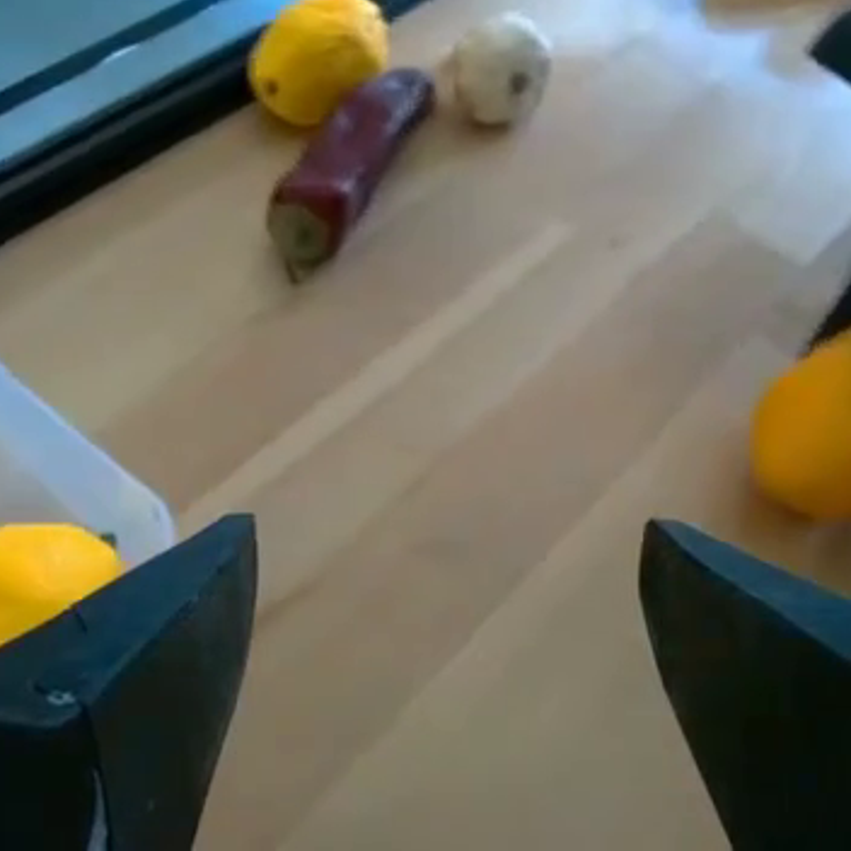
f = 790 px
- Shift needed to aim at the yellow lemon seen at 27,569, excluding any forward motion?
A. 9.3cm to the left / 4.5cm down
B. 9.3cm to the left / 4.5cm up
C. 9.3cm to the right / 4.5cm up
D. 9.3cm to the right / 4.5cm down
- A
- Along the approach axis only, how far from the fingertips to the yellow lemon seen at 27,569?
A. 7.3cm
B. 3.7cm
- A
